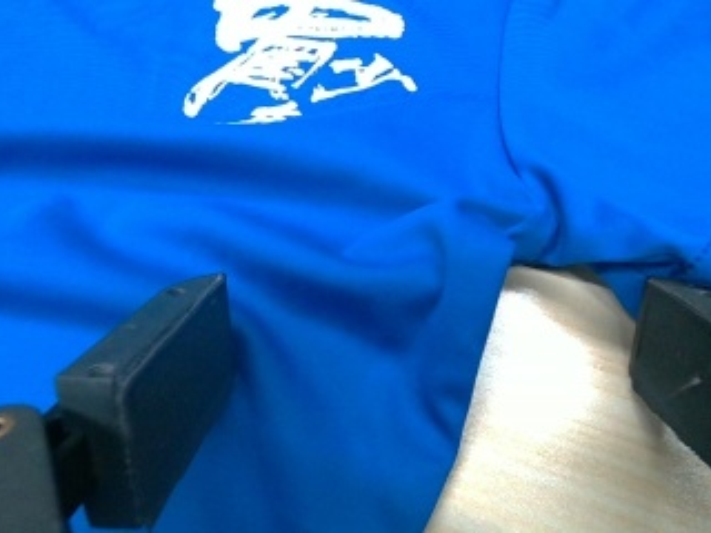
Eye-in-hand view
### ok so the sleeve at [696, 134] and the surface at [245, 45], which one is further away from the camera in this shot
the surface at [245, 45]

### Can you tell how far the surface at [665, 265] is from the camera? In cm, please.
8.5 centimeters

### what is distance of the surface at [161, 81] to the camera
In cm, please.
13.8 centimeters

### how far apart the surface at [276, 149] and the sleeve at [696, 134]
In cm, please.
9.5 centimeters

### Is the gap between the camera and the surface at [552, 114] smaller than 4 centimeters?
no

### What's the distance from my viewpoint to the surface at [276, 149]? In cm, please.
10.7 centimeters

